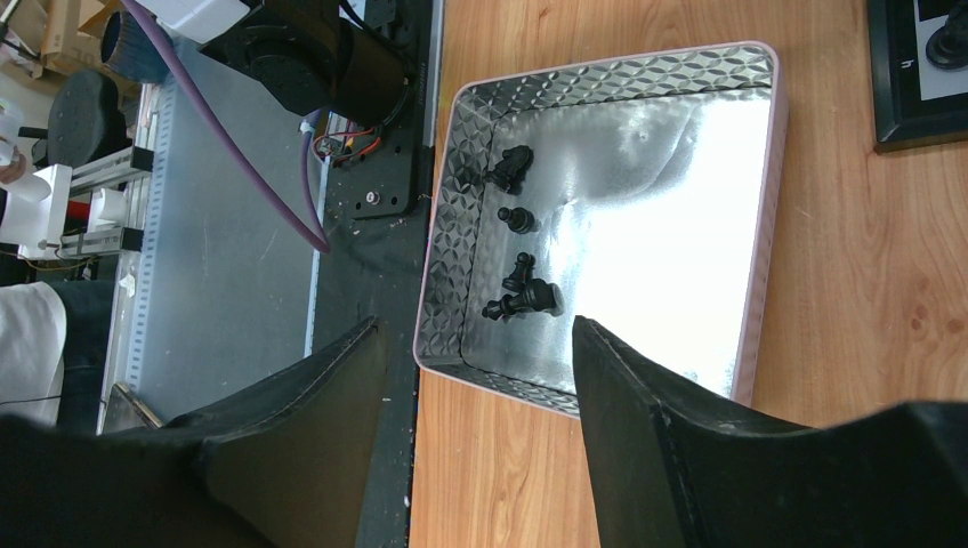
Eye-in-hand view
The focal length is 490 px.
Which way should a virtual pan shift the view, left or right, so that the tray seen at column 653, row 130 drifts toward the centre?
right
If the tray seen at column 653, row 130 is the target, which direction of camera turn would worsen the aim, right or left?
left
